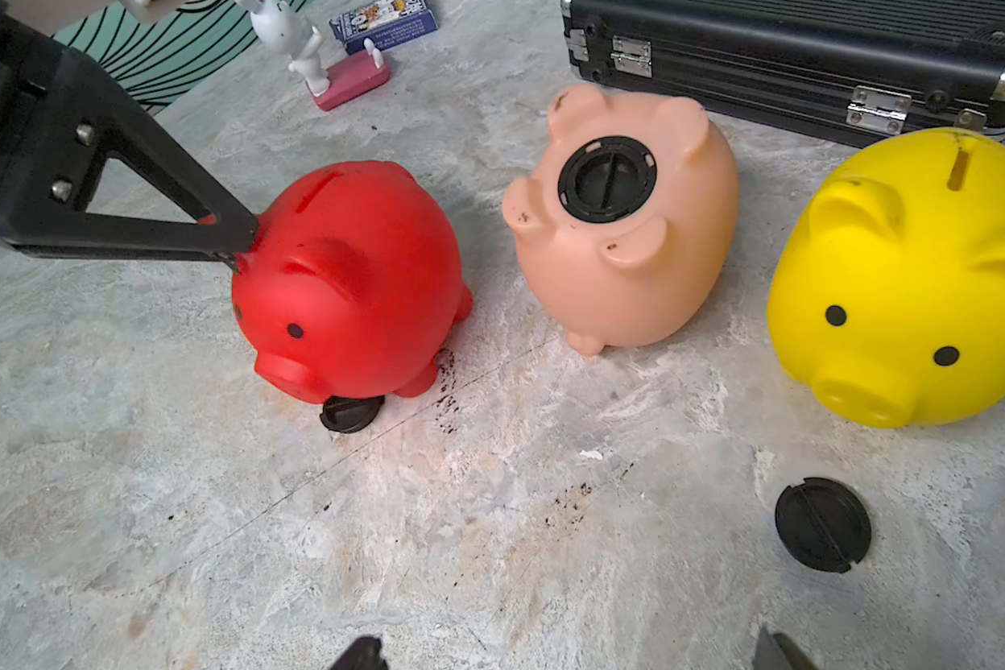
Input: Would swinging the camera right bring the black plug at [349, 414] closer to the middle of the image?
[A] yes [B] no
Output: [B]
Input: To slide the loose plug at [822, 524] to the horizontal centre of the photo, which way should it move, left or right?
[A] right [B] left
Output: [B]
Input: If the fitted plug at [605, 179] drifted to the right in the image and the white figurine didn't move, would the two get closer horizontally?
[A] yes [B] no
Output: [B]
Input: If a flash went off at the camera, which object would its light reach last, the black plug at [349, 414] or the white figurine?
[A] the black plug [B] the white figurine
Output: [B]
Input: Suppose the planner flips the frame vertically. Which side, left or right, holds the white figurine?
[A] right [B] left
Output: [B]
Input: Which side edge, left or right, could the loose plug at [822, 524] reach with the shorter sideways trip?
[A] right [B] left
Output: [A]
